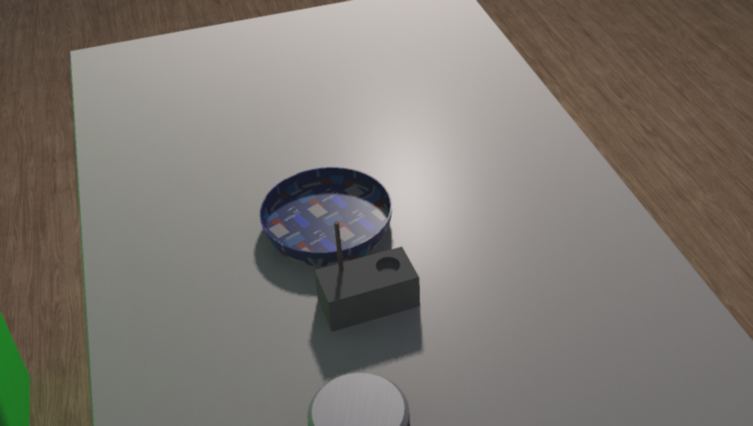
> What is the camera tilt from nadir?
50°.
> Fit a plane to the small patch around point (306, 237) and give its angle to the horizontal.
0°.
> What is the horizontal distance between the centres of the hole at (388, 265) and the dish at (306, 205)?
0.12 m.
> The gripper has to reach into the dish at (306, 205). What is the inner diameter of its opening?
0.14 m.
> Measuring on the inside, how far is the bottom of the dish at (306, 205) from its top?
0.02 m.
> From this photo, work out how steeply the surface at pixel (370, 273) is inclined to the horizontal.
0°.
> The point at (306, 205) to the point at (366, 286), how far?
0.18 m.
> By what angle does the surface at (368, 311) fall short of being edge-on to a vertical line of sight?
0°.
